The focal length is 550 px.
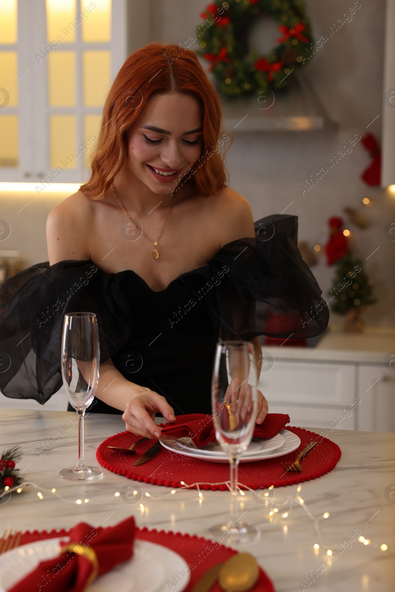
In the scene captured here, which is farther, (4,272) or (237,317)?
(4,272)

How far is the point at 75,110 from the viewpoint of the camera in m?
2.56

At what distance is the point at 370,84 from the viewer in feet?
8.75

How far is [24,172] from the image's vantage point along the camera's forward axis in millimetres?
2617

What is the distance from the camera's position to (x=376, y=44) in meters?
2.63

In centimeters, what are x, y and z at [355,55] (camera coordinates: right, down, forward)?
(76, -116, 266)

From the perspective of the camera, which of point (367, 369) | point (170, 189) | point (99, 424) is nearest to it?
point (99, 424)

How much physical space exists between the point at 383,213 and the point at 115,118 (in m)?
1.81

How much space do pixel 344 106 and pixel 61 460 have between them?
240 centimetres

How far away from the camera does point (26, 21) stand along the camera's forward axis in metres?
2.55

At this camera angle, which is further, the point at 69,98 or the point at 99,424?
the point at 69,98

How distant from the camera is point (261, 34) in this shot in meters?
2.72

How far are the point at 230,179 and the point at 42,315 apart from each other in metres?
1.91

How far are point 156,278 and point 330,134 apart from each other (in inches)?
68.2

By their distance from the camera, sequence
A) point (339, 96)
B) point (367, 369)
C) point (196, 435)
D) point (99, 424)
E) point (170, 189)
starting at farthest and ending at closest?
point (339, 96), point (367, 369), point (170, 189), point (99, 424), point (196, 435)

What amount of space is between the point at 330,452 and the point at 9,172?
224 cm

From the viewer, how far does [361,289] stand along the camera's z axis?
2.70 m

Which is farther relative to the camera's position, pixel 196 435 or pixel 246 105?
pixel 246 105

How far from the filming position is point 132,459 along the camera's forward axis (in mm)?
839

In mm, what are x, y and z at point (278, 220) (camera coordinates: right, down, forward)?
(202, -189, 1370)

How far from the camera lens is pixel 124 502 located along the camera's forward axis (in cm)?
70

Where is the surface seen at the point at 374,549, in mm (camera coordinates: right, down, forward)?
(191, 273, 594)

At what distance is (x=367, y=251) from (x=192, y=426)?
6.96 ft
